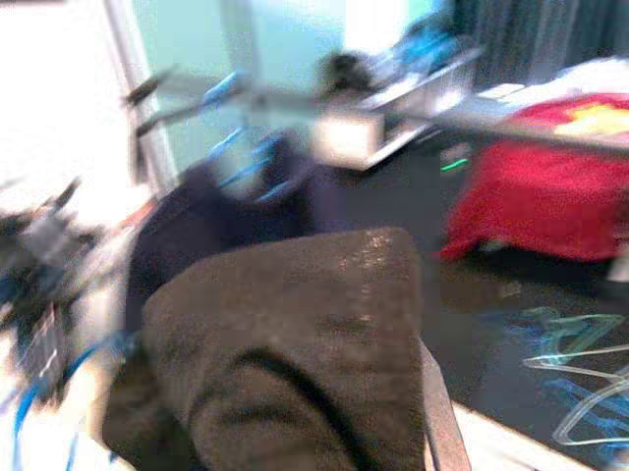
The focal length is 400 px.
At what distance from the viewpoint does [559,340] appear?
1.146 meters

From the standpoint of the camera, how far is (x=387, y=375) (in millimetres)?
76

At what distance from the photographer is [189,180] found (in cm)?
48.4

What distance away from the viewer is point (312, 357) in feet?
0.253

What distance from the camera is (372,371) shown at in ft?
0.248

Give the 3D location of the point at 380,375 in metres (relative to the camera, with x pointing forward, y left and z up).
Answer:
(0.075, -0.013, -0.028)

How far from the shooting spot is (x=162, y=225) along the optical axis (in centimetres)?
47.4

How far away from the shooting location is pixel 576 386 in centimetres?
102.2

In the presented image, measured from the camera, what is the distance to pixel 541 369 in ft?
3.517

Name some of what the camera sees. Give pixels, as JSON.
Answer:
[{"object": "black cloth", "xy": [294, 343]}]

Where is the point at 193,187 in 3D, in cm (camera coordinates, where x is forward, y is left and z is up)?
(48.6, 14.9, 5.3)
